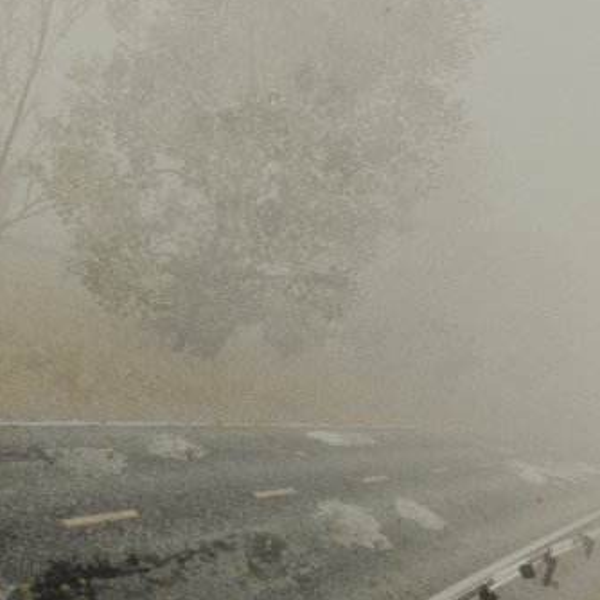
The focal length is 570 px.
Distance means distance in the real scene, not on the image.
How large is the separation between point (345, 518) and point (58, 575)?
781 cm

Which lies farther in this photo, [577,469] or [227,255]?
[577,469]

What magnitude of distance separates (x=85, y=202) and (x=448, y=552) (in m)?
13.3

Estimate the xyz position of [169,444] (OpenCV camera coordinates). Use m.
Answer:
(-3.27, 3.47, 14.18)

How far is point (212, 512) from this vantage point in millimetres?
11607

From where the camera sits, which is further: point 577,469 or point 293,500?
point 577,469

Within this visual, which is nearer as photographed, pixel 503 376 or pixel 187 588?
pixel 187 588

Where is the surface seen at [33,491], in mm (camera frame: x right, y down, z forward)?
(-4528, 3203, 9480)

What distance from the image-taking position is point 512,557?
16945 mm

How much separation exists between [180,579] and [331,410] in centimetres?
1743

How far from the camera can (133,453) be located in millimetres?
12745

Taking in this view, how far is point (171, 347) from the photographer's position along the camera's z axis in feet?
77.1

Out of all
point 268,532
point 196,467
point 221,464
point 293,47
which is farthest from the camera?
point 293,47

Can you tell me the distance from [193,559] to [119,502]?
1.71 metres

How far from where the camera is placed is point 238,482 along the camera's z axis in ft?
44.6

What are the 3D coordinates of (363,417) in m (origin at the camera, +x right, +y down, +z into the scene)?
(2.58, 5.12, 27.66)

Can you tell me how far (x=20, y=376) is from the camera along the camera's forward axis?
15043 mm

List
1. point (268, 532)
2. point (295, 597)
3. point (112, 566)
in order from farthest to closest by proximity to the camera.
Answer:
point (268, 532), point (295, 597), point (112, 566)

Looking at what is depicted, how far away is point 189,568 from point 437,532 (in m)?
8.51

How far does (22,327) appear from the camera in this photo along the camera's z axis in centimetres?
1789
